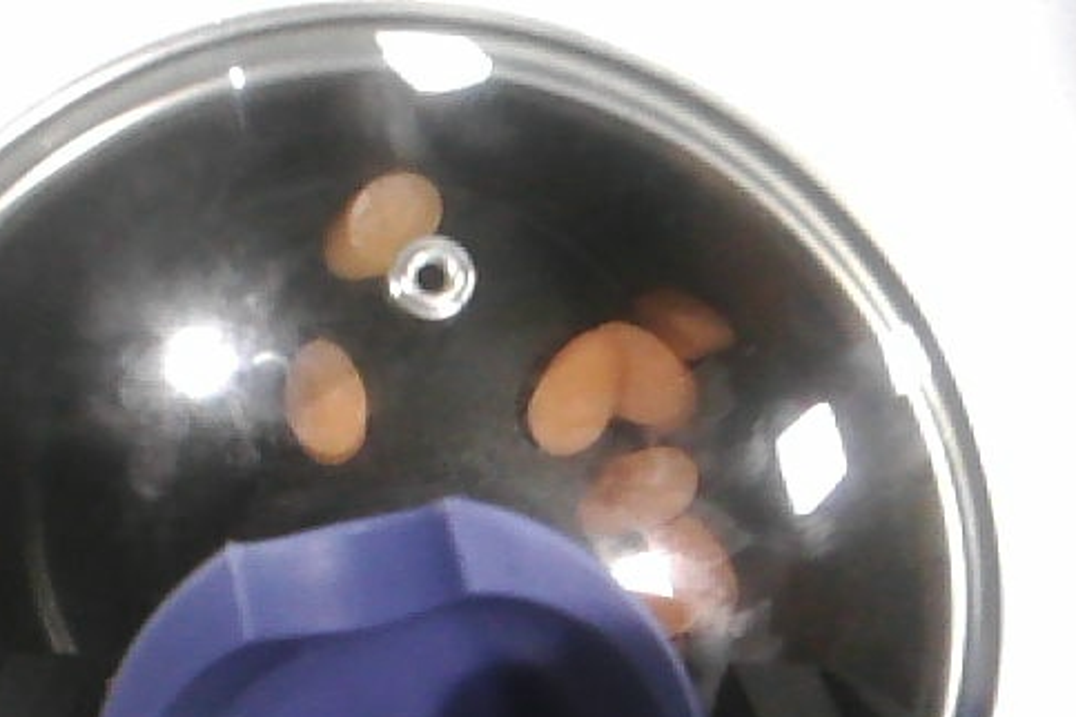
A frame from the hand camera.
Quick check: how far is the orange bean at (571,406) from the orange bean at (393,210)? about 5.5 cm
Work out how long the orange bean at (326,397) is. about 2.6 cm
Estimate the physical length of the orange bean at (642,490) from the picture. about 2.7 cm
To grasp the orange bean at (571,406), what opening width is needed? about 1.7 cm
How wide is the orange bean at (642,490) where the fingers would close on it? about 1.7 cm
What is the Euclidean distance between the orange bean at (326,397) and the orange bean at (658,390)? about 7.1 cm
